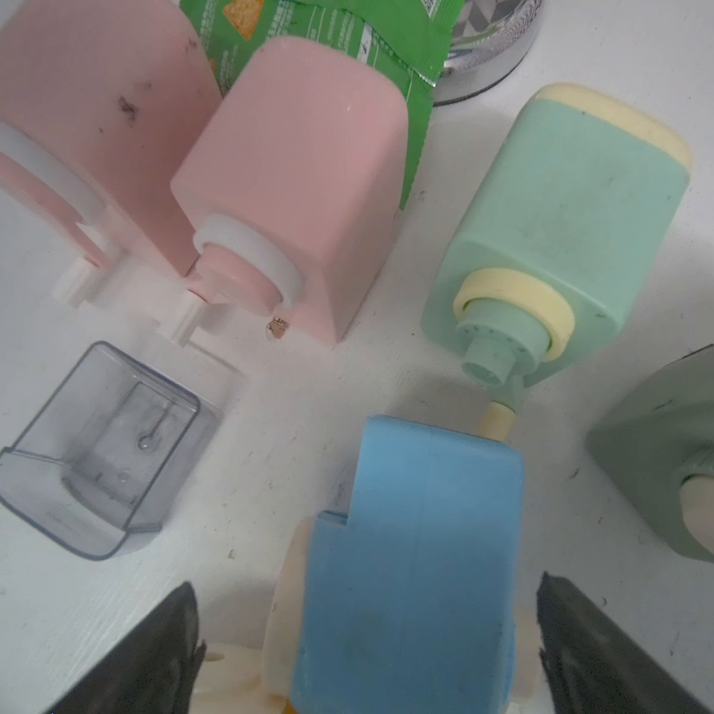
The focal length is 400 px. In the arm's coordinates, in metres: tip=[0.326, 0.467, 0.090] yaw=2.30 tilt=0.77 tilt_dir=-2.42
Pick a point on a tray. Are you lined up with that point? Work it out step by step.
Tray: pixel (101, 451)
Going straight down, the gripper lands at: (340, 557)
Gap right in the image ≈ -0.101 m
Gap up in the image ≈ 0.038 m
Image right, in the arm's axes = (cos(yaw), sin(yaw)) = (cos(2.30), sin(2.30)) = (-0.666, 0.746)
Image up, in the arm's axes = (-sin(yaw), cos(yaw)) = (-0.746, -0.666)
Move = gap right × image right + gap up × image up = -0.101 × (-0.666, 0.746) + 0.038 × (-0.746, -0.666) = (0.039, -0.101) m
Goal = tip + move = (0.326, 0.467) + (0.039, -0.101) = (0.365, 0.366) m
Length of the move = √(0.039² + (-0.101)²) = 0.108 m
Lined up (within 0.02 m)? 0.108 ≥ 0.02, so no
